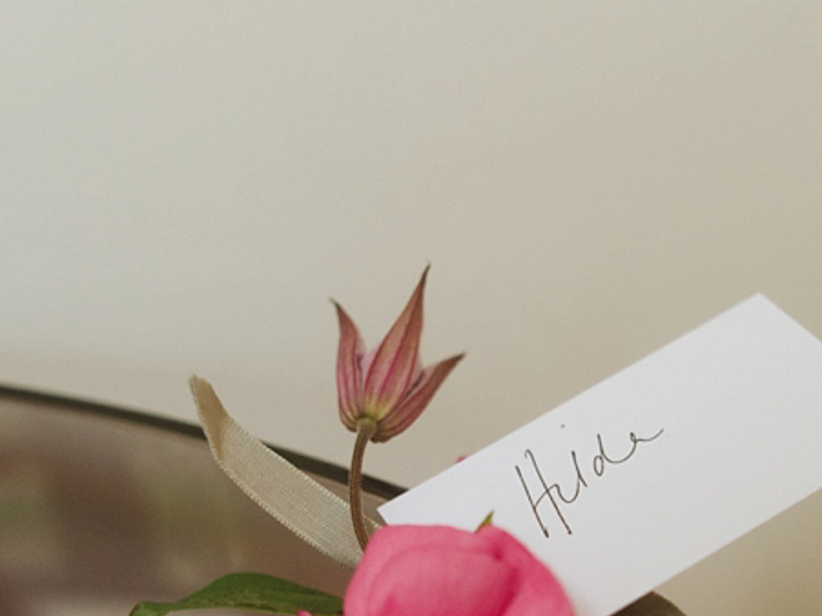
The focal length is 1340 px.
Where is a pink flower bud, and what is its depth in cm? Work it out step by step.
Location: (387, 374)
Edges: (370, 440), (425, 268)
Apparent size = sqrt((425 - 370)**2 + (440 - 268)**2) = 181 px
Actual size ~ 2.9 cm
Depth = focal length * actual size / apparent size = 1340 * 2.9 / 181 = 21.5 cm
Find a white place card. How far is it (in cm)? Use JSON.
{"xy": [667, 456], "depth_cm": 21.1}
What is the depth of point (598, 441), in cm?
21.2
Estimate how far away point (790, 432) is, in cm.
21.1
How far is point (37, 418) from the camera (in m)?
0.291
